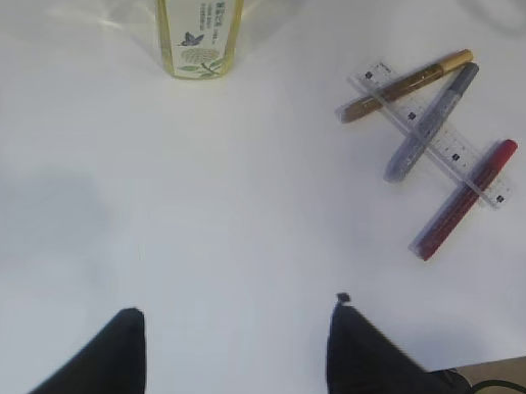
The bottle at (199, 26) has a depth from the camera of 33.9 cm.
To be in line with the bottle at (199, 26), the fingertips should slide 2.3 cm left.
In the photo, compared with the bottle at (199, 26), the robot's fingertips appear lower.
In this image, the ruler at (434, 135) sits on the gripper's right.
